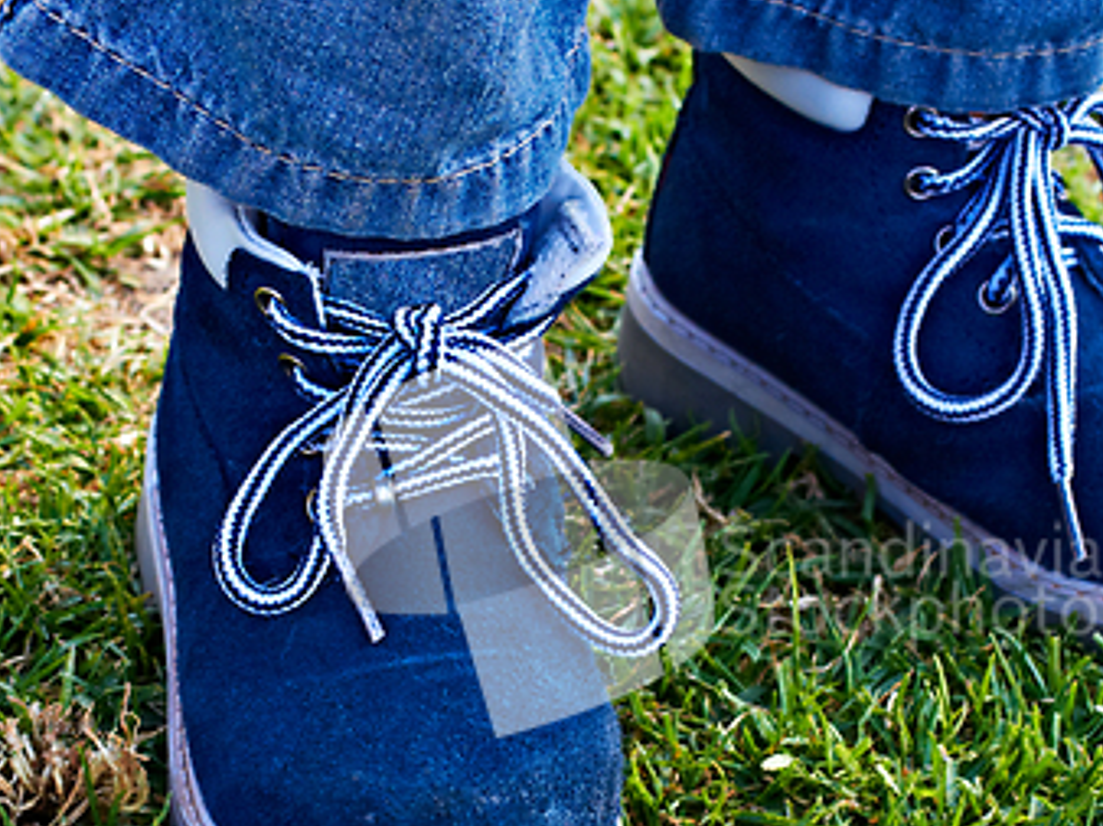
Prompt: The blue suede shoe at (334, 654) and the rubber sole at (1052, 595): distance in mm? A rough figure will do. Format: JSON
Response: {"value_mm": 175}

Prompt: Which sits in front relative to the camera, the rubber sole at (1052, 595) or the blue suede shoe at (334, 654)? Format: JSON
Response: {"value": "blue suede shoe"}

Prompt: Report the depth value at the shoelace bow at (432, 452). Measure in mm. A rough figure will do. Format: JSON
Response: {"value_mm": 534}

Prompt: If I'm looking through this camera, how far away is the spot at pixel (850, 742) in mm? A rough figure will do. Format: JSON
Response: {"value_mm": 587}

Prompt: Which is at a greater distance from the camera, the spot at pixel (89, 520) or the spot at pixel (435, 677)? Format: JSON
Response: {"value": "spot at pixel (89, 520)"}

